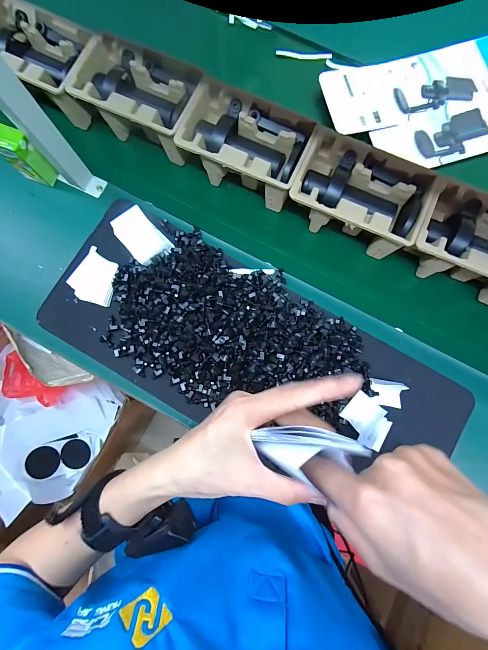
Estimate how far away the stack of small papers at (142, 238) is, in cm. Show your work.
Edge pixels: (121, 213), (157, 255)
Physical span ≈ 10.3 cm
Apparent span = √((157 - 121)² + (255 - 213)²) = 55 px
Focal length ≈ 300 px
Depth = focal length × physical span / apparent span = 300 × 10.3 / 55 = 56.2 cm
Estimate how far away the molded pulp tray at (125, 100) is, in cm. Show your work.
Edge pixels: (69, 72), (181, 115)
Physical span ≈ 23.8 cm
Apparent span = √((181 - 69)² + (115 - 72)²) = 120 px
Depth = focal length × physical span / apparent span = 300 × 23.8 / 120 = 59.5 cm
